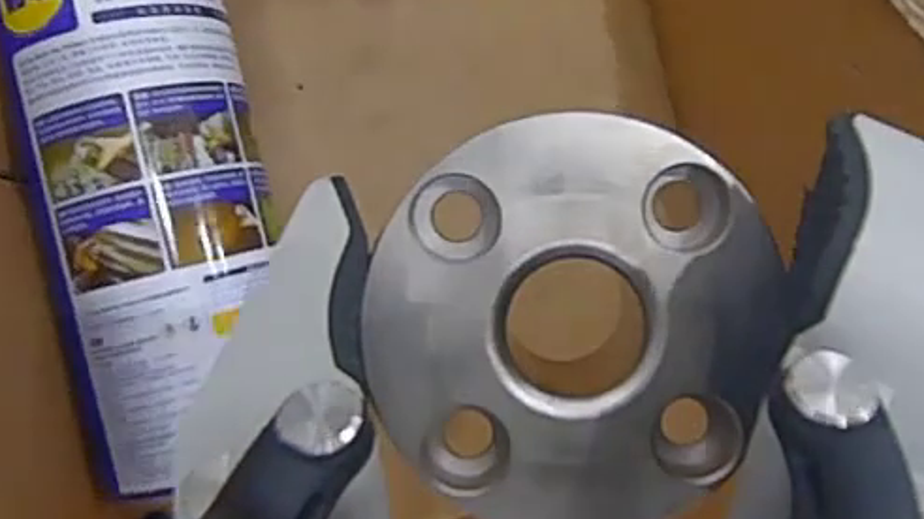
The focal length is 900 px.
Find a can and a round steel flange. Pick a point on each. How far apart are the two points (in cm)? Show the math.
Can: at (123, 83), depth ~ 23.7 cm
Round steel flange: at (557, 456), depth ~ 10.8 cm
Offset in the image plane ~ 12.8 cm
Depth offset = 23.7 - 10.8 = 12.9 cm
Straight-line distance = sqrt(offset in the image plane**2 + depth offset**2) = sqrt(12.8**2 + 12.9**2) = 18.2 cm
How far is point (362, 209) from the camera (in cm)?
31.1
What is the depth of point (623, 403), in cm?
10.9
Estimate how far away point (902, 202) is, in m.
0.097
